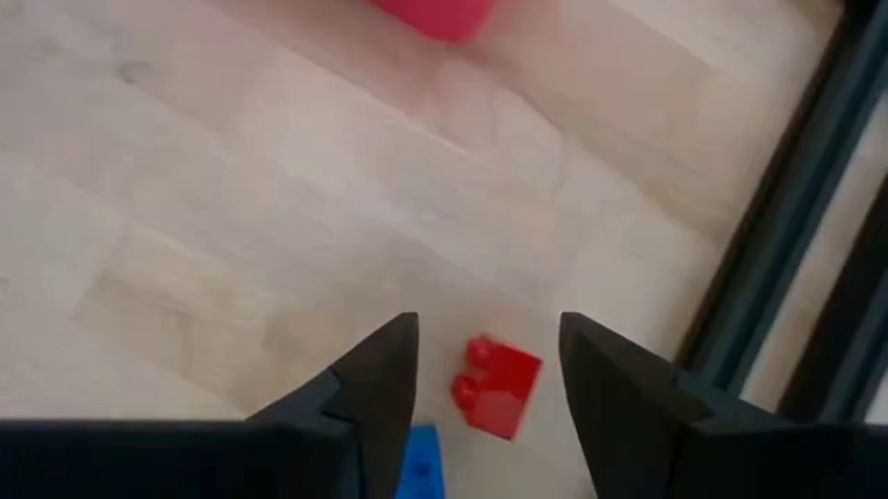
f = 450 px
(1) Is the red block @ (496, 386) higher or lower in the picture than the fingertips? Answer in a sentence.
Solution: The red block @ (496, 386) is lower in the picture.
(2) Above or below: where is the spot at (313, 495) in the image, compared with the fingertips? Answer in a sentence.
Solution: In the image, the spot at (313, 495) is below the fingertips.
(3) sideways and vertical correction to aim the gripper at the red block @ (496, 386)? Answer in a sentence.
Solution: Before approaching the red block @ (496, 386), the arm must first move 0.9 centimeters to the right and 5.5 centimeters down.
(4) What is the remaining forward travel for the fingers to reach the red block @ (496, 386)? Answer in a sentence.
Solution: The fingertips would draw level with the red block @ (496, 386) after a forward move of 5.1 centimeters.
